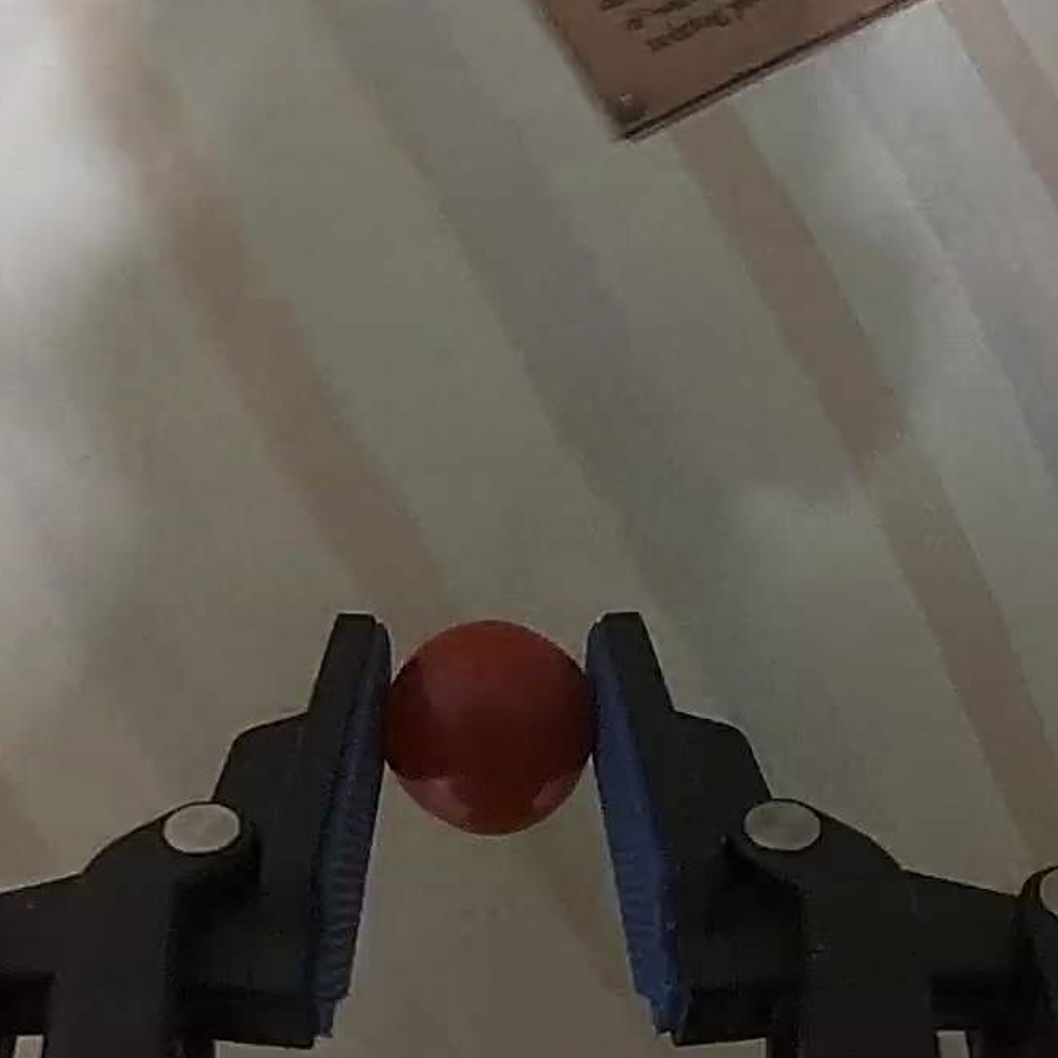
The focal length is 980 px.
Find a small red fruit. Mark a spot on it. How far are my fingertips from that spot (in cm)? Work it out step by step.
Where the fingertips would meet: at (480, 640), depth ~ 13.1 cm
Small red fruit: at (486, 716), depth ~ 10.5 cm
Forward = object depth - fingertip depth = 10.5 - 13.1 = -2.6 cm
Right of the fingertips ~ 0.1 cm
Down from the fingertips ~ 0.2 cm
Straight-line distance = sqrt(forward**2 + right**2 + down**2) = sqrt((-2.6)**2 + 0.1**2 + 0.2**2) = 2.6 cm
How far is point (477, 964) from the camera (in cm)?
14.4
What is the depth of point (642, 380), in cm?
15.1
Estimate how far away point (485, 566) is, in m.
0.147
